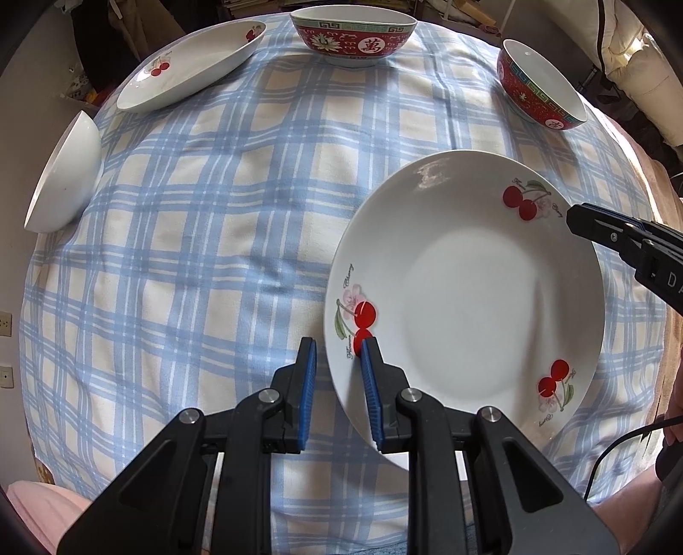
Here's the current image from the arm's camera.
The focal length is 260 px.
**is the surface at (217, 97) nearer to camera compared to the surface at (285, 486)
Format: JSON**
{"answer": false}

**Out of the surface at (218, 120) and the surface at (437, 229), which is closer in? Format: JSON**
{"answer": "surface at (437, 229)"}

**From where this photo was taken, how far away is the surface at (189, 118), in centimetres? Format: JSON**
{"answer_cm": 17.0}

**distance from camera to the surface at (507, 372), in centimetres? Format: JSON**
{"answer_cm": 13.2}

**Work out how far the surface at (350, 77) is from the camera's viewpoint. Report lengths in centimetres. Format: JSON**
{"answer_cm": 17.3}

**Between the surface at (437, 229) and the surface at (350, 77), how far is it, in centimetres? Format: JSON**
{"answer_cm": 14.9}

